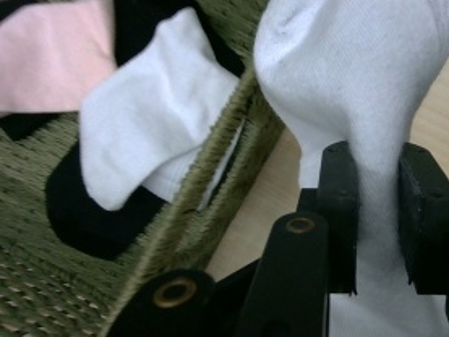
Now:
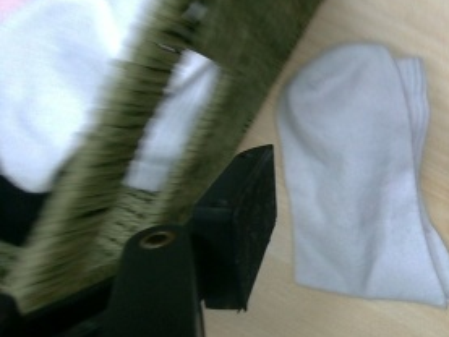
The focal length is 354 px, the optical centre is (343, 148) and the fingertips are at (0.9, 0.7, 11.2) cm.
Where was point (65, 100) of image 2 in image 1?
[140, 143]
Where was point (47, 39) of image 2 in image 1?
[127, 101]
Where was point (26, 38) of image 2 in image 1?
[112, 101]
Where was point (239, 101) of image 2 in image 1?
[262, 145]
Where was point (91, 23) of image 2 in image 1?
[156, 89]
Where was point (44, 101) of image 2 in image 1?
[124, 144]
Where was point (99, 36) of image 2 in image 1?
[161, 98]
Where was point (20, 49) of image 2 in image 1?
[107, 108]
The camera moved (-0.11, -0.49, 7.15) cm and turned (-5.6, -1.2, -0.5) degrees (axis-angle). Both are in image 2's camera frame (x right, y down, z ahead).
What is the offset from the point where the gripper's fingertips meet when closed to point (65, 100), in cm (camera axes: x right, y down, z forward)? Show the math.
Same point in image 1: (140, 143)
Lens distortion: small
With the camera's turn undone = (140, 143) rotated by (5.6, 1.2, 0.5) degrees = (149, 107)
Shift in x = 149 - 65 = 84 px
Pixels from centre = 149 - 343 = -194 px
Depth = (focal length × move right - pixels from centre × move ahead) / shift = (354 × (-0.11) - (-194) × 7.15) / 84 = (-38.94 - (-1387.1)) / 84 = 1348.16 / 84 = 16.0 cm
Right of the camera ≈ -12.7 cm
Down from the camera ≈ -2.2 cm
From the fingertips = (right, down, depth) - fingertips = (-12.7, -2.2, 16.0) - (0.9, 0.7, 11.2) = (-13.6, -2.9, 4.8) cm
Between the fingers? no
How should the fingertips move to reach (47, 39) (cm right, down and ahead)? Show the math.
Same point in image 1: (127, 101)
Lens distortion: small
With the camera's turn undone = (127, 101) rotated by (5.6, 1.2, 0.5) degrees = (134, 64)
Shift in x = 134 - 47 = 87 px
Pixels from centre = 134 - 343 = -209 px
Depth = (focal length × move right - pixels from centre × move ahead) / shift = (354 × (-0.11) - (-209) × 7.15) / 87 = (-38.94 - (-1494.35)) / 87 = 1455.41 / 87 = 16.7 cm
Right of the camera = (x - centre x) × depth / focal length = (47 - 343) × 16.7 / 354 = -14.0 cm
Down from the camera = (y - centre y) × depth / focal length = (39 - 148) × 16.7 / 354 = -5.1 cm
From the fingertips = (right, down, depth) - fingertips = (-14.0, -5.1, 16.7) - (0.9, 0.7, 11.2) = (-14.9, -5.8, 5.5) cm
Between the fingers? no
